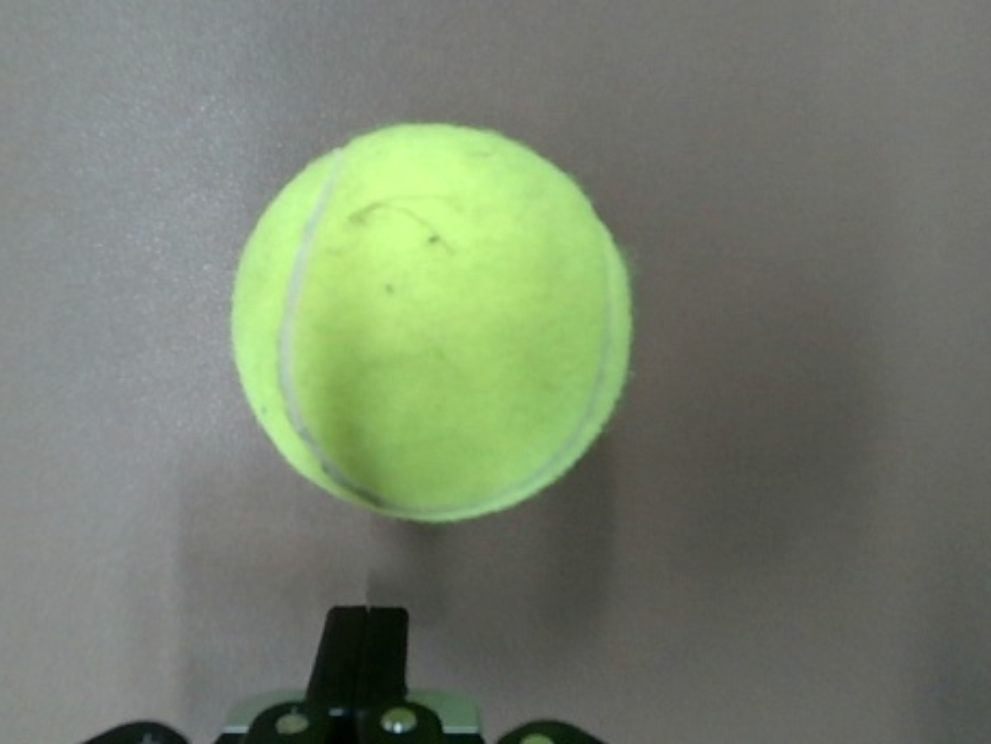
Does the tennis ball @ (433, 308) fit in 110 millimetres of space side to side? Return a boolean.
True
